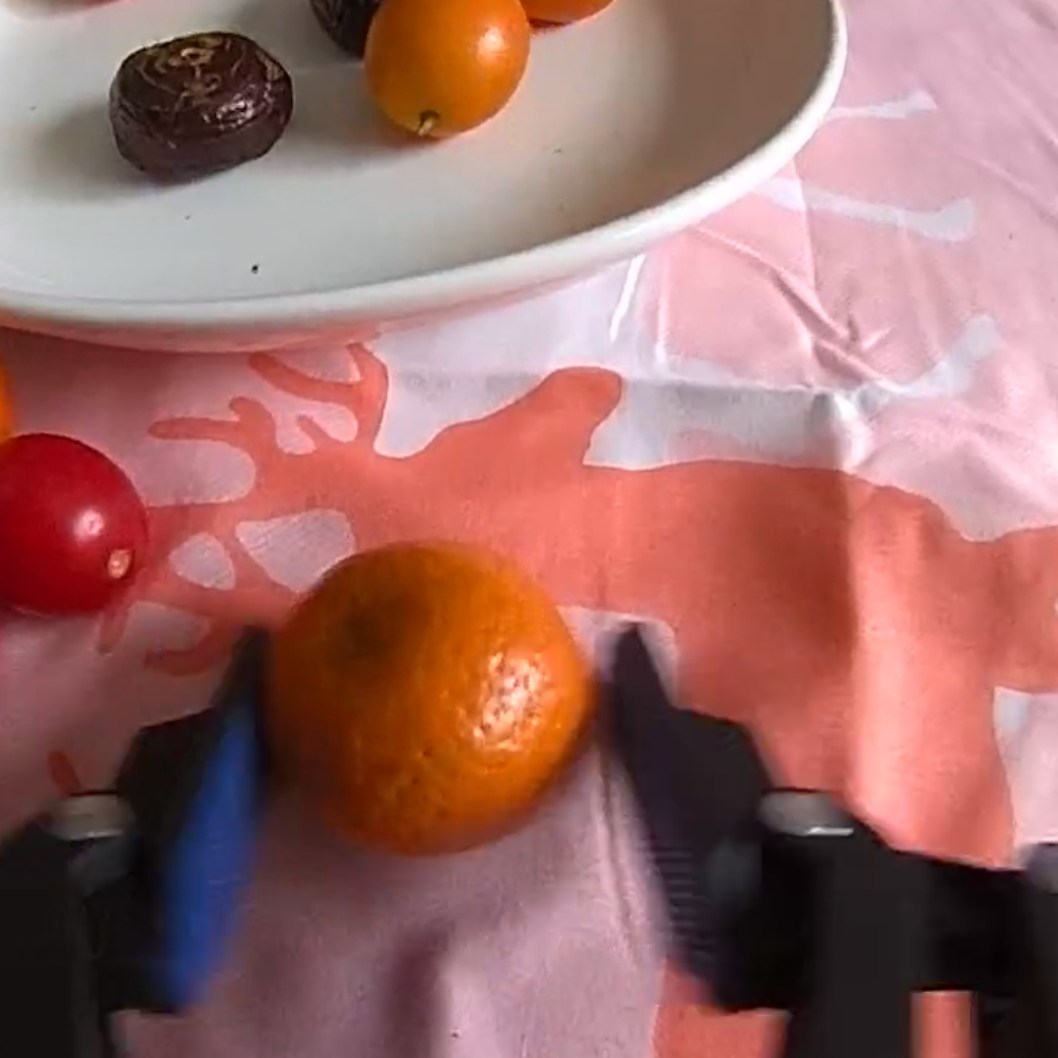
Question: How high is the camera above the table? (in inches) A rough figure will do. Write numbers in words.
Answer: Five inches

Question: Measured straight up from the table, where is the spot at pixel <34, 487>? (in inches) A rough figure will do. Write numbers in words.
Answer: One inch

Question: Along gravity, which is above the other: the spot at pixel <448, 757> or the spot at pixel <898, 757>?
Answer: The spot at pixel <448, 757>

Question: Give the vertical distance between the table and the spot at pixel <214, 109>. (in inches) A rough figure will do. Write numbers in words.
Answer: One inch

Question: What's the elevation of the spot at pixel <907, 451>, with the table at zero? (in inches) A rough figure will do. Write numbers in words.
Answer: Zero inches

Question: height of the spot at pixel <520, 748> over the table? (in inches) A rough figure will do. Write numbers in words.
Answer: One inch

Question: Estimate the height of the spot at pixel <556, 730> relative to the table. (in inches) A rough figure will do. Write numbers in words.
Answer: One inch

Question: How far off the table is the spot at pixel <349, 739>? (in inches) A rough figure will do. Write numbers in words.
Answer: One inch

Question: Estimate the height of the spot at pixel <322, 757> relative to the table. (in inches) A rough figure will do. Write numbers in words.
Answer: One inch

